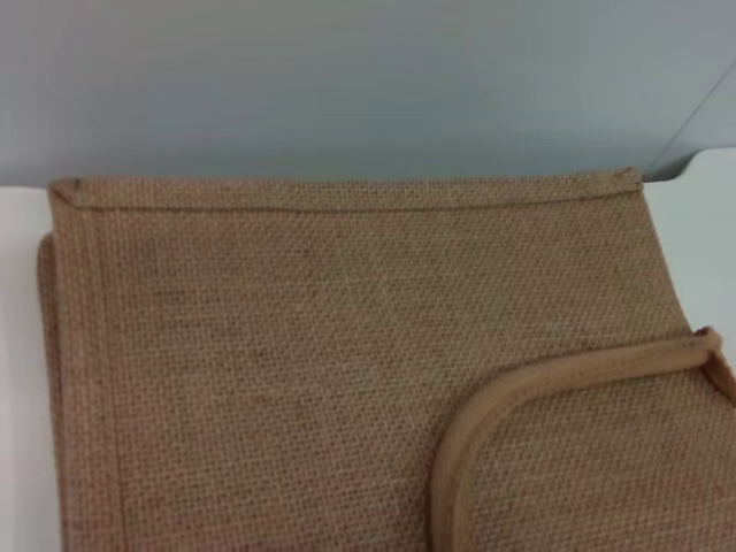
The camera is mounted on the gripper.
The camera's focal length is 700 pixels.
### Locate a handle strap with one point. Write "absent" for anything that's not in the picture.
x=542, y=384

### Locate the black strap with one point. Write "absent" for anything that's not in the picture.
absent

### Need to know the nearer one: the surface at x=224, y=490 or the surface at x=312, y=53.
surface at x=224, y=490

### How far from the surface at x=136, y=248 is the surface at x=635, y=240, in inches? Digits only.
8.4

